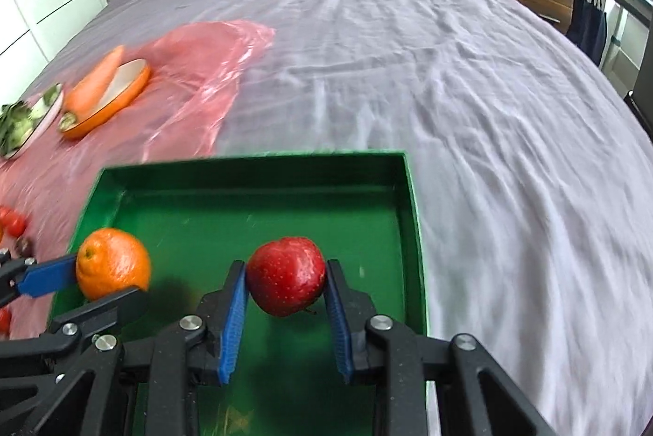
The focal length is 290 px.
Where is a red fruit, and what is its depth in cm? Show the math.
Position in the image: (286, 269)
Opposite edges: (273, 241), (300, 310)
Size in the image = sqrt((300 - 273)^2 + (310 - 241)^2) = 74 px
True size: about 2.9 cm
Distance = focal length * true size / size in the image = 290 * 2.9 / 74 = 11.4 cm
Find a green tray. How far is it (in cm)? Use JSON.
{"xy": [286, 423], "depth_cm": 11.2}
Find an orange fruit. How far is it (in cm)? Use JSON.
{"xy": [112, 260], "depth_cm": 12.2}
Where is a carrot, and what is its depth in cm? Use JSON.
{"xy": [84, 96], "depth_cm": 32.1}
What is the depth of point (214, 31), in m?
0.27
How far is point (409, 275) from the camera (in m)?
0.14
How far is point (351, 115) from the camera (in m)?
0.22
